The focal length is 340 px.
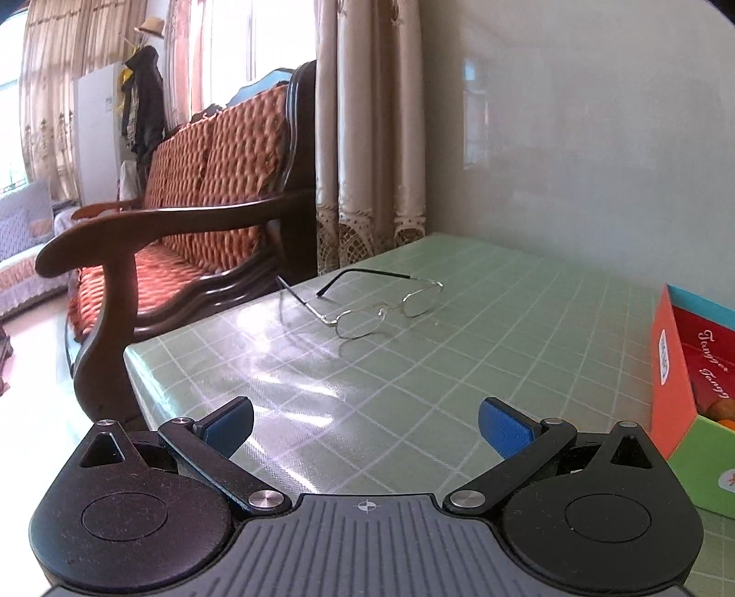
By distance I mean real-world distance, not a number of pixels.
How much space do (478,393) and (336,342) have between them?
125 millimetres

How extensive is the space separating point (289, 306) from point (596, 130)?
0.526 metres

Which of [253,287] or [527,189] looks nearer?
[527,189]

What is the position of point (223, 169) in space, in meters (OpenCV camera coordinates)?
(-0.424, -0.437, 0.878)

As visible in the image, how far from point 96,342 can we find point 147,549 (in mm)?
630

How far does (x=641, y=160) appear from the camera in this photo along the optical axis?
1.170 ft

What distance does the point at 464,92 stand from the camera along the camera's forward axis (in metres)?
0.520

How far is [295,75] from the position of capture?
0.624m

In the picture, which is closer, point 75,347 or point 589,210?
point 589,210

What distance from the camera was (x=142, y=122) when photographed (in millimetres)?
1417

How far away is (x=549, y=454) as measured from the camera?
75 mm

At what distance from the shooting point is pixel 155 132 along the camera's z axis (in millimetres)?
1467

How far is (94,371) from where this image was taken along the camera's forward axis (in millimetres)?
484

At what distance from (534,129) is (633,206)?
0.208 metres

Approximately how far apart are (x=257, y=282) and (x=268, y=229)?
121 mm

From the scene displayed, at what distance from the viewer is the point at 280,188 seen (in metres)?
0.710

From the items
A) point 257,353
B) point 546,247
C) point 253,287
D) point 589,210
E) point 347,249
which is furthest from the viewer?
point 253,287

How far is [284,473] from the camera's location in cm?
16.9

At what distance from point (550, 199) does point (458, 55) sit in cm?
32.6

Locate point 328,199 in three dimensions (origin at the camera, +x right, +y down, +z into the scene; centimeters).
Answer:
(-7.3, -22.2, 61.9)

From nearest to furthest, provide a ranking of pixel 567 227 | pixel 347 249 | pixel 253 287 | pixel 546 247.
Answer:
pixel 567 227 < pixel 546 247 < pixel 347 249 < pixel 253 287

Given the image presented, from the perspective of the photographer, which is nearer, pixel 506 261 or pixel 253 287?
pixel 506 261

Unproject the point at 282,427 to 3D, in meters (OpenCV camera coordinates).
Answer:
(-0.052, 0.067, 0.199)
